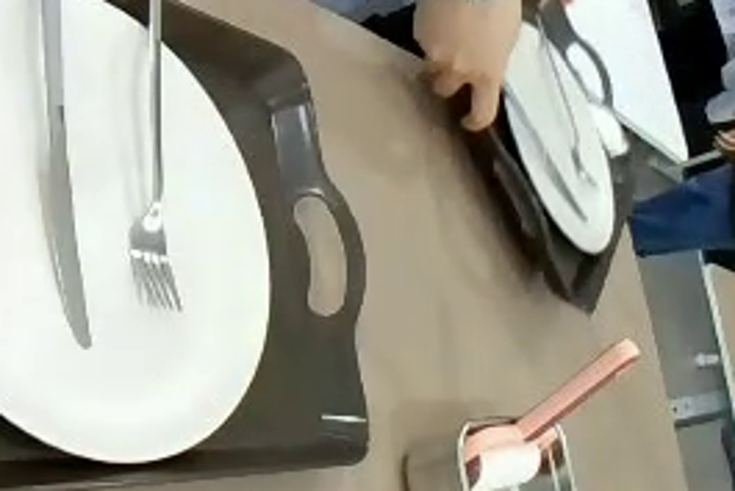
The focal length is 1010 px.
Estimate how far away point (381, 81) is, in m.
0.83
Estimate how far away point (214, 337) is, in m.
0.55
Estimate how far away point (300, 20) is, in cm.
74.4
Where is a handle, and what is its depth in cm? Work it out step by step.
Location: (625, 353)
Edge pixels: (521, 435), (633, 344)
Size in pixels = √((633 - 521)² + (435 - 344)²) = 144 px
Real size ≈ 10.9 cm
Depth = focal length · real size / size in pixels = 1010 · 10.9 / 144 = 76.5 cm
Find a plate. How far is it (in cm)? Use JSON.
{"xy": [162, 375], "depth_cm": 50.8}
